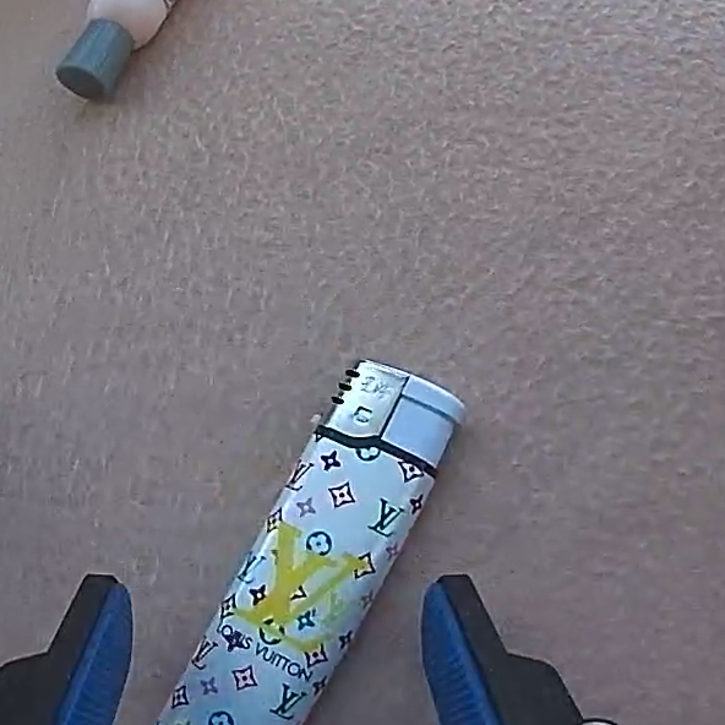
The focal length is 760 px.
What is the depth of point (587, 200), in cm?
14.4
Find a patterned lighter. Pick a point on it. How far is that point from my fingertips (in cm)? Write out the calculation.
Where the fingertips would meet: at (279, 607), depth ≈ 12.9 cm
Patterned lighter: at (314, 592), depth ≈ 12.5 cm
Ahead = object depth - fingertip depth = 12.5 - 12.9 = -0.4 cm
Right of the fingertips ≈ 0.6 cm
Down from the fingertips ≈ -0.4 cm
Straight-line distance = √(ahead² + right² + down²) = √((-0.4)² + 0.6² + (-0.4)²) = 0.8 cm
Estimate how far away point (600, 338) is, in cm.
13.5
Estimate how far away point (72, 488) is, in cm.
15.2
